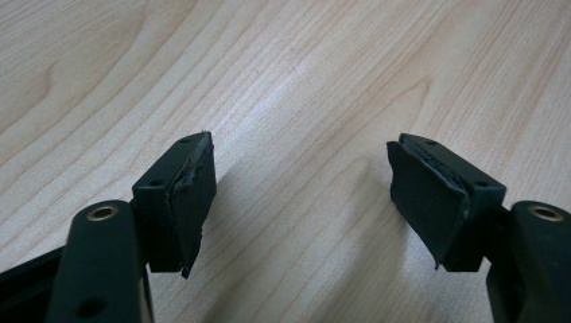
Operator: What depth would a depth sensor at the camera report for pixel (150, 108)?
[1] 24 cm
[2] 12 cm
Robot: 2
Operator: need distance pixel (204, 198) to pixel (356, 82)
[1] 4 cm
[2] 8 cm
Robot: 2
Operator: Guess how far pixel (307, 178) is from the lens.
[1] 11 cm
[2] 18 cm
[3] 6 cm
Robot: 1
Operator: How much extra distance from the camera does pixel (204, 198) have compared with pixel (89, 237)?
[1] 10 cm
[2] 3 cm
[3] 5 cm
[4] 1 cm
Robot: 2
Operator: farther from camera: pixel (485, 228) or pixel (356, 82)?
[1] pixel (356, 82)
[2] pixel (485, 228)
Robot: 1
Operator: Guess how far pixel (263, 191) is from the lens.
[1] 18 cm
[2] 3 cm
[3] 10 cm
[4] 6 cm
Robot: 3
